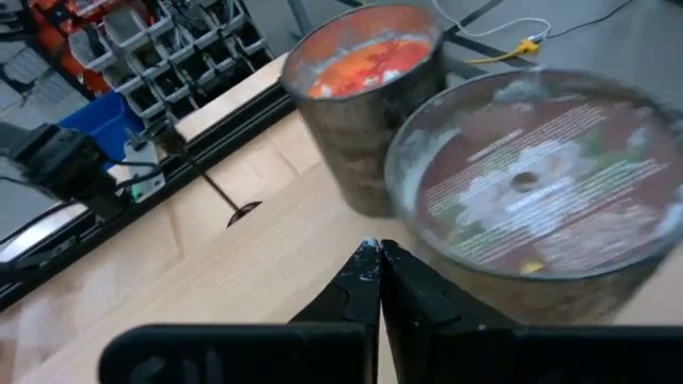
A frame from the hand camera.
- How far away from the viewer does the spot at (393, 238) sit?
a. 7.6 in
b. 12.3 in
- a
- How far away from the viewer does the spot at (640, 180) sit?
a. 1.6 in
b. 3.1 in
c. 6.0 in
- b
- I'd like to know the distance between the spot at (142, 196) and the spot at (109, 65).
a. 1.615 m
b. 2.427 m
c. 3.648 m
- a
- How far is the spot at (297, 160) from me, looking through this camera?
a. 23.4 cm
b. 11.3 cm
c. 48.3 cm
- c
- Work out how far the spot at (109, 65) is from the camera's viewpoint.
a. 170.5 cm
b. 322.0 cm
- a
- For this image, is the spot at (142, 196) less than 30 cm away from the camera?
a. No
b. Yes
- a
